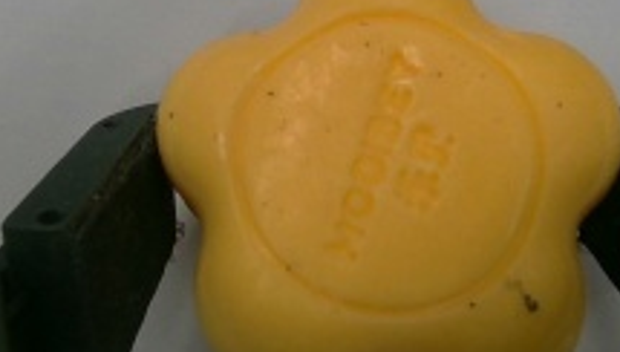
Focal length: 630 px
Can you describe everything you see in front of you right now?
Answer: A yellow object with rounded, petal-like lobes fills most of the view, with a raised circle and embossed lettering on its face. Dark gripper fingers are visible on either side of it, and the background is a plain pale grey surface. There are a few small dark specks on the yellow object.
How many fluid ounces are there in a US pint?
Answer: There are 16 US fluid ounces in a US pint.
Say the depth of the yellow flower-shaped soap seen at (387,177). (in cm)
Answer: 7.3 cm
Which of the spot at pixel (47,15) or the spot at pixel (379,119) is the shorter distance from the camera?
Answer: the spot at pixel (379,119)
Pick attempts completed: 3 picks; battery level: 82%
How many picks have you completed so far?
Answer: I've completed 3 picks so far.
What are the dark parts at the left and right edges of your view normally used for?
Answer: Gripping and holding objects
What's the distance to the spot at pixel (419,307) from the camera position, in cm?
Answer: 7.3 cm
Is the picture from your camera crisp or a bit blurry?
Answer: It's a bit blurry, with soft edges and little fine detail.
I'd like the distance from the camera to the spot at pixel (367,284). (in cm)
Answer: 7.3 cm
